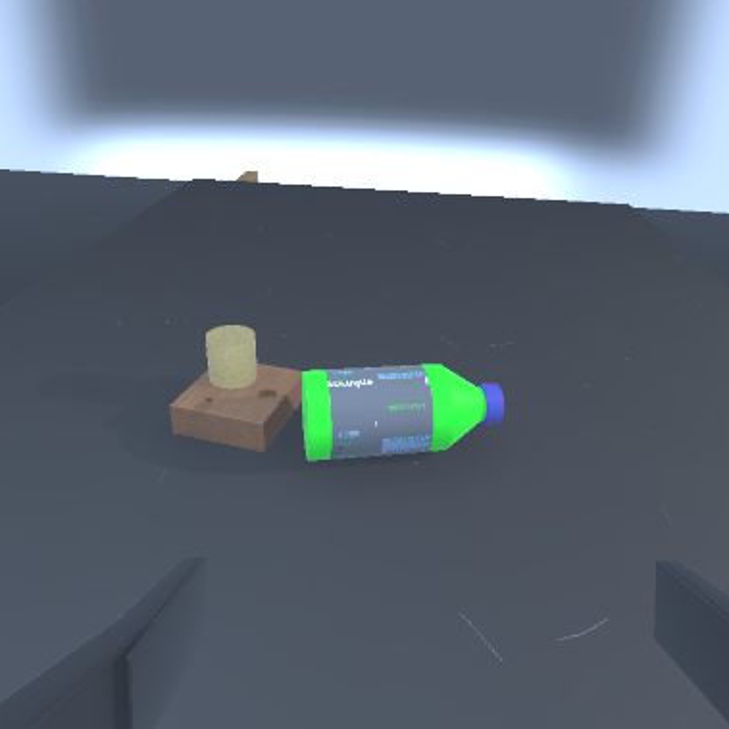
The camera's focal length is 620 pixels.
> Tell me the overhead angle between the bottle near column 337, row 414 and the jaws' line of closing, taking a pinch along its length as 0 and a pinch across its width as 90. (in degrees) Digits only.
11
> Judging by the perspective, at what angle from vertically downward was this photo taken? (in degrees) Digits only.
61
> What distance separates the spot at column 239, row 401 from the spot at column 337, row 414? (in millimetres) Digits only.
94
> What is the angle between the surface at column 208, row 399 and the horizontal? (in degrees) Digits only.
0
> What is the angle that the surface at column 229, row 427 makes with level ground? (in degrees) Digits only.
89
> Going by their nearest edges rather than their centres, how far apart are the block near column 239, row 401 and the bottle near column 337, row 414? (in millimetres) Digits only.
14
